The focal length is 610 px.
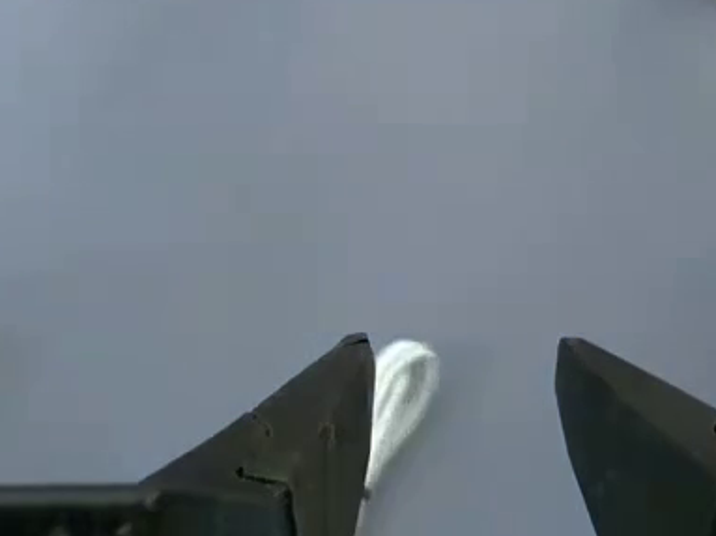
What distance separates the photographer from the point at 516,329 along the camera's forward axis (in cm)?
29.2

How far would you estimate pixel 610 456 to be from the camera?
0.08 m

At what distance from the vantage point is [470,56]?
38.7 cm

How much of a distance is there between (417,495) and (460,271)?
0.11 metres

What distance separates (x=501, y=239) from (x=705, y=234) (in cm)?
13.8

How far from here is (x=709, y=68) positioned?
437 mm

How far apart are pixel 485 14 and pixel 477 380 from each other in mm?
270

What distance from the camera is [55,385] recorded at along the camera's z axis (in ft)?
0.80

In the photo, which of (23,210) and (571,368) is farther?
(23,210)

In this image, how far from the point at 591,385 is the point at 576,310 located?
9.14 inches

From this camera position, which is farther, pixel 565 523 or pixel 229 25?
pixel 229 25

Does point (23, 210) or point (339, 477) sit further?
point (23, 210)

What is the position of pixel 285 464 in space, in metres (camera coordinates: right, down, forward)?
(-0.007, 0.020, 0.063)

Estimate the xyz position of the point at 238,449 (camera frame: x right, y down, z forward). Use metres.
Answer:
(-0.013, 0.019, 0.066)

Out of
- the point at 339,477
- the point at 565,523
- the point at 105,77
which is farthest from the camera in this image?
the point at 105,77

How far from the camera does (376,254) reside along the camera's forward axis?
0.30m

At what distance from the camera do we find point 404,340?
0.28 m

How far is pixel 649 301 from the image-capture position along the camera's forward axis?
31.6 cm

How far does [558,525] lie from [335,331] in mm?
126

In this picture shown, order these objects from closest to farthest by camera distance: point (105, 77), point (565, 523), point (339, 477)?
point (339, 477) → point (565, 523) → point (105, 77)

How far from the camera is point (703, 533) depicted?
0.06 meters

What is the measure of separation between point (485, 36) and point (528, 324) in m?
0.21

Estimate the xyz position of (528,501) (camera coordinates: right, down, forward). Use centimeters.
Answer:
(7.2, 9.9, 25.1)
